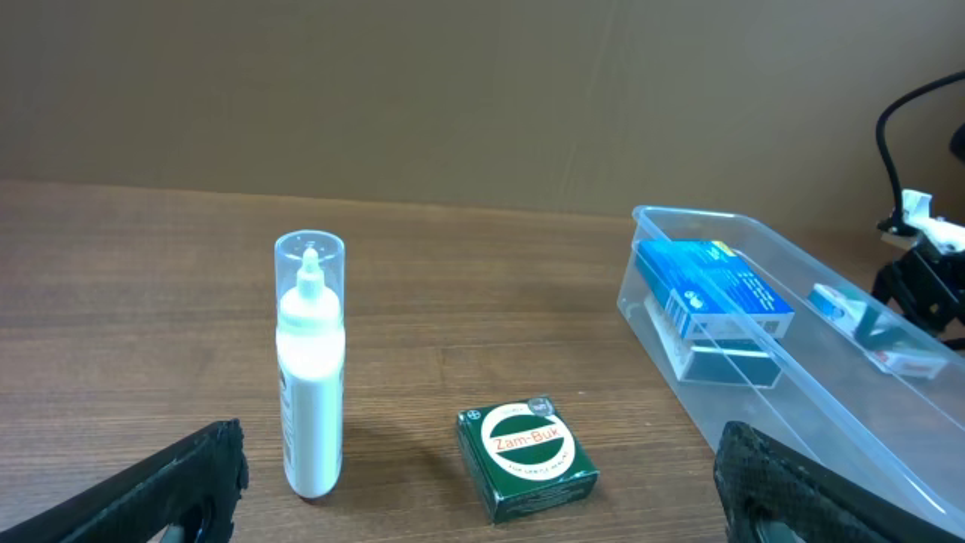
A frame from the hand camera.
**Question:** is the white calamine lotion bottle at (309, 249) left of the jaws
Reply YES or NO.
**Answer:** YES

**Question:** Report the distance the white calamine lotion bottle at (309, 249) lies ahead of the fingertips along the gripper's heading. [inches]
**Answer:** 4.7

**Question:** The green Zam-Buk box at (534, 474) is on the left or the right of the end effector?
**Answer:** right

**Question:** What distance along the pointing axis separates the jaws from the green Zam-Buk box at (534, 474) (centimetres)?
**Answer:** 12.1

